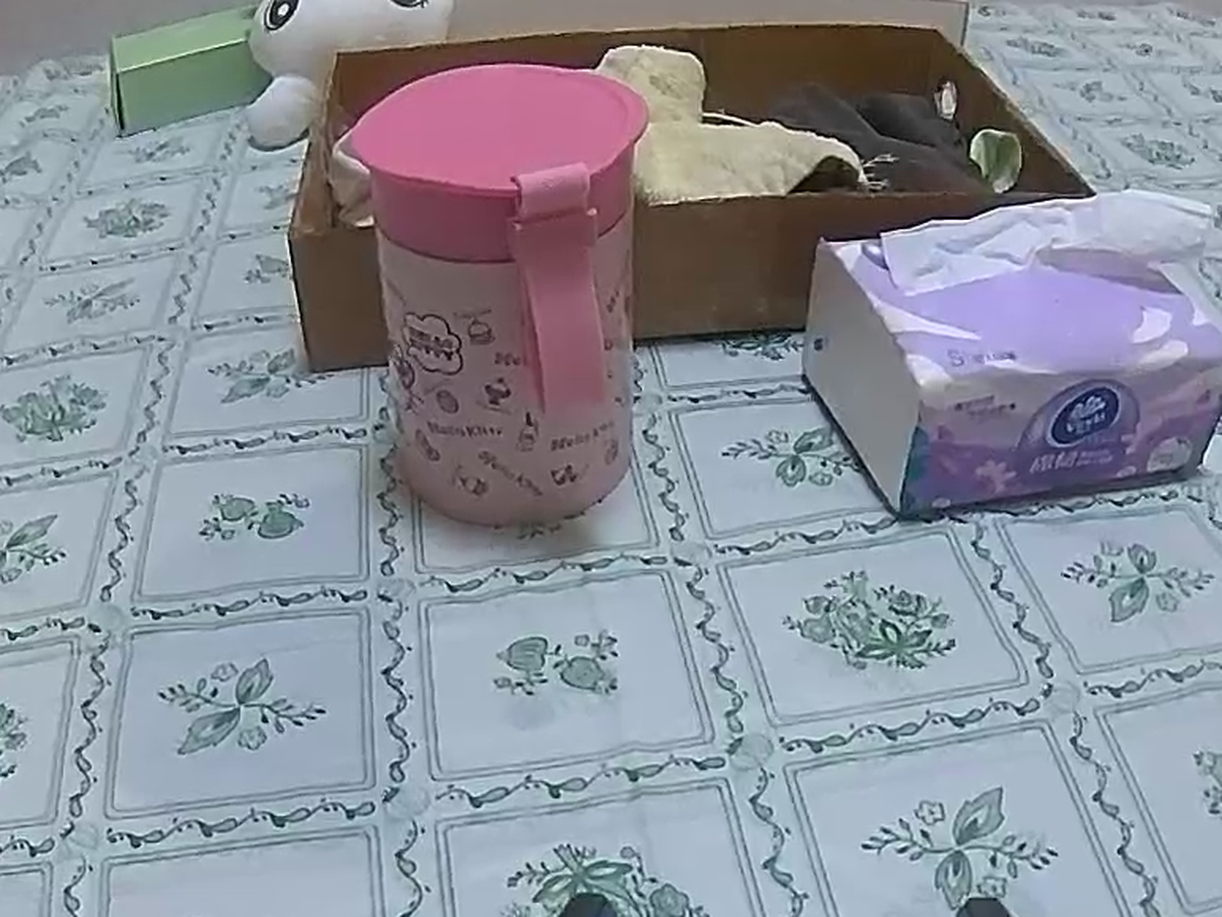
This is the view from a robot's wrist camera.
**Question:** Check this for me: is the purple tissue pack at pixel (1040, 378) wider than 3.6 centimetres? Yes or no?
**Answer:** yes

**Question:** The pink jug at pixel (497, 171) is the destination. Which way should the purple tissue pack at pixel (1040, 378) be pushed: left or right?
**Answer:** left

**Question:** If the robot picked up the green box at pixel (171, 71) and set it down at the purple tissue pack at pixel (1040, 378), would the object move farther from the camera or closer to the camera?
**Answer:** closer

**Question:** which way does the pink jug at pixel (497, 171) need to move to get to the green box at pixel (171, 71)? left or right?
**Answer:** left

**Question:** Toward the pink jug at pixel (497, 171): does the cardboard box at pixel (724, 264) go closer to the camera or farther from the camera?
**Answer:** closer

